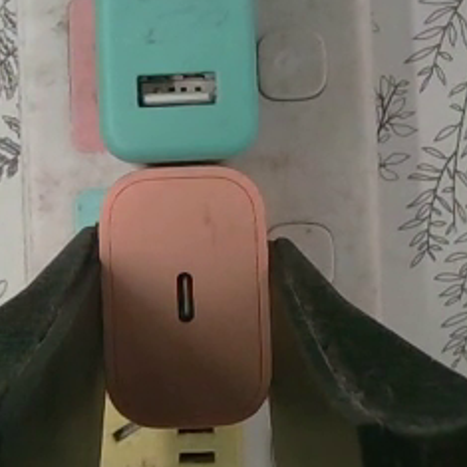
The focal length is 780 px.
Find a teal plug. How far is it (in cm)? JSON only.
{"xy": [171, 36], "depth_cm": 12.3}
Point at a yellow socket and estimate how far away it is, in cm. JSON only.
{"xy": [179, 464], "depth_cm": 16.7}
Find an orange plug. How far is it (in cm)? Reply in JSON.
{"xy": [185, 322], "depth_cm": 12.6}
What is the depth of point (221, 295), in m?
0.13
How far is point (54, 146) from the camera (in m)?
0.17
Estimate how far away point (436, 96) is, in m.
0.20
